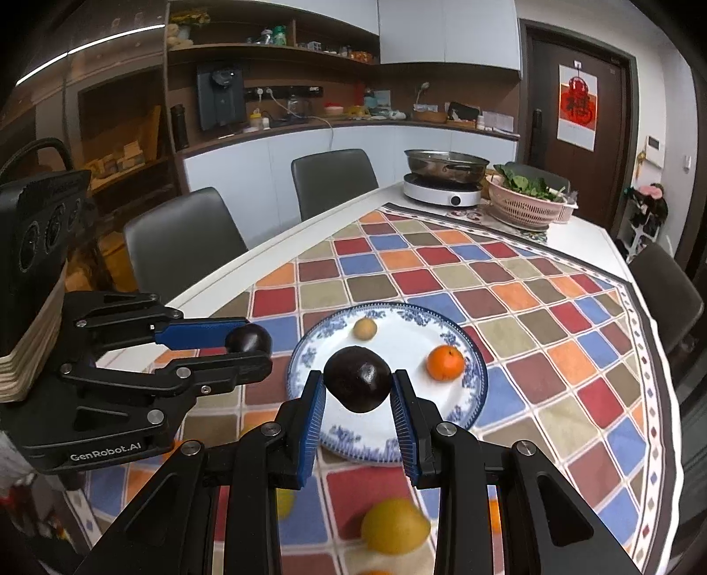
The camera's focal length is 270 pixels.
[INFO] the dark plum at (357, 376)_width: 2.9 cm
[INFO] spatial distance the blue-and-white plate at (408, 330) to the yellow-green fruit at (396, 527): 23.9 cm
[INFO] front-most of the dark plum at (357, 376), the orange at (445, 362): the dark plum
